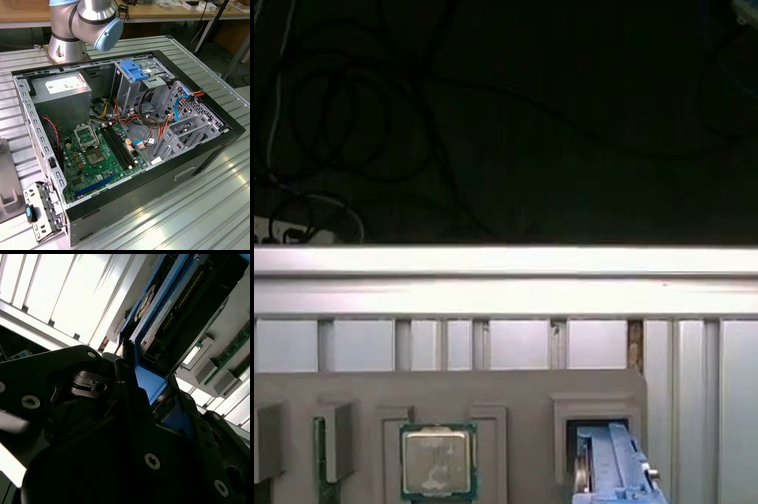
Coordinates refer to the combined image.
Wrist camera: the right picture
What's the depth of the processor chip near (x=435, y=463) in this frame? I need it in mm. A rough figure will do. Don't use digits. Two hundred eighty-one millimetres
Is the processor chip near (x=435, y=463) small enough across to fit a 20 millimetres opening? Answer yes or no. No
